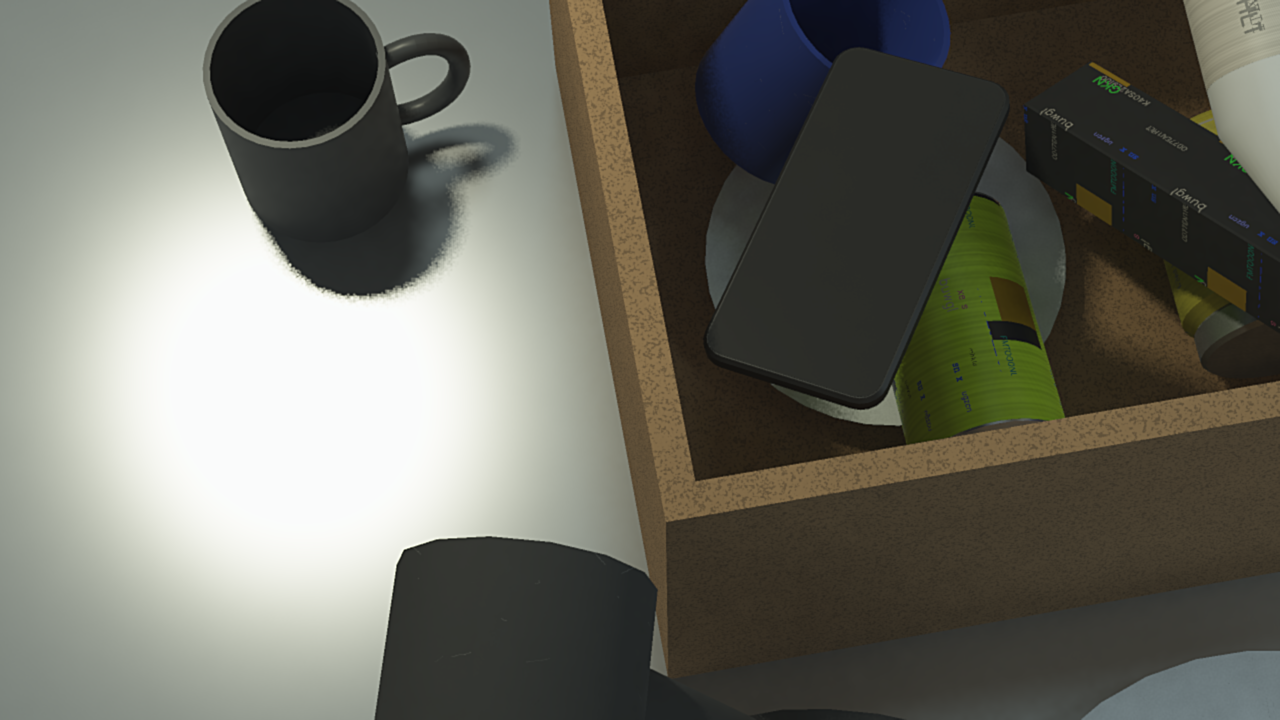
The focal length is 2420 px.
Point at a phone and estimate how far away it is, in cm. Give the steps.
Pixel: (857, 228)
Edges: (773, 188), (944, 262)
Size in pixels = √((944 - 773)² + (262 - 188)²) = 186 px
Real size ≈ 7.4 cm
Distance from the camera = focal length · real size / size in pixels = 2420 · 7.4 / 186 = 96.3 cm
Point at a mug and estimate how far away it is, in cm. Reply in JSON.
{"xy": [310, 95], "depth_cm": 113.7}
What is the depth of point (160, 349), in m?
1.095
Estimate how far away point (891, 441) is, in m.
1.070
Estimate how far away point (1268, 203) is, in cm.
97.8
